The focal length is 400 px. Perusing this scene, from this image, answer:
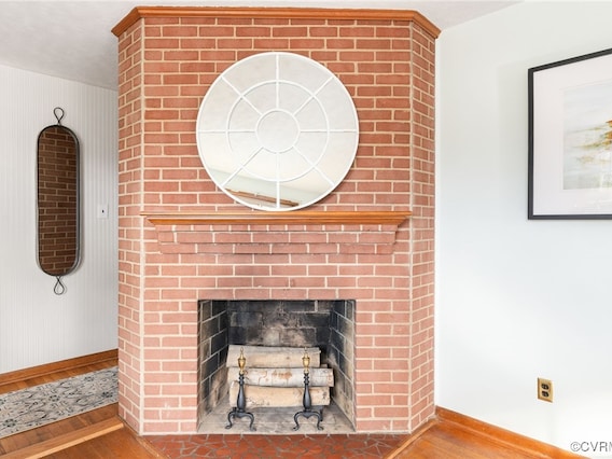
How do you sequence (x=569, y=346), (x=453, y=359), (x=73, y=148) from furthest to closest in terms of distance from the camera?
1. (x=73, y=148)
2. (x=453, y=359)
3. (x=569, y=346)

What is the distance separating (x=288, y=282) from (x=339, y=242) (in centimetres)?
34

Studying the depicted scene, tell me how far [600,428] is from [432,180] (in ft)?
4.56

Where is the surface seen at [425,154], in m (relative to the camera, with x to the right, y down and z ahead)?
(0.65, -0.41, 2.21)

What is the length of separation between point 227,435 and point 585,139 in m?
2.24

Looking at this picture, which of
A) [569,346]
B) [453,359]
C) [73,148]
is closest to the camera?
[569,346]

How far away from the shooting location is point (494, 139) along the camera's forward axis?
2126 millimetres

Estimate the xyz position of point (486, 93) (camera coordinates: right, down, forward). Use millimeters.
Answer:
(947, -717, 2142)

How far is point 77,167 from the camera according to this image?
10.2ft

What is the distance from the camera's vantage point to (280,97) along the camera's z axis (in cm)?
199

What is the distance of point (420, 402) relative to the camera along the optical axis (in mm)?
2199

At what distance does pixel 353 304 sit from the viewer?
6.99 ft

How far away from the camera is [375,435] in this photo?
2082mm

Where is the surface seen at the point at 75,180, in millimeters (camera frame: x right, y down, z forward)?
(-1822, -388, 3111)

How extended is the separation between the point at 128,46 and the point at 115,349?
2.43 m

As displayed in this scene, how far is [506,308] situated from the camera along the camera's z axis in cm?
210

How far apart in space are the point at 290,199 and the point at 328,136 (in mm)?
369

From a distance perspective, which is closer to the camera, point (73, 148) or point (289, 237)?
point (289, 237)

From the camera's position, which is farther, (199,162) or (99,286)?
(99,286)

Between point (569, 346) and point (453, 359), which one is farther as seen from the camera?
point (453, 359)

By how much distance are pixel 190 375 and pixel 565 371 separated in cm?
183

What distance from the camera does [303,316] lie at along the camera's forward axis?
2468 millimetres

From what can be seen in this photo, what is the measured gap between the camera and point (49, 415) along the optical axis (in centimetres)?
233
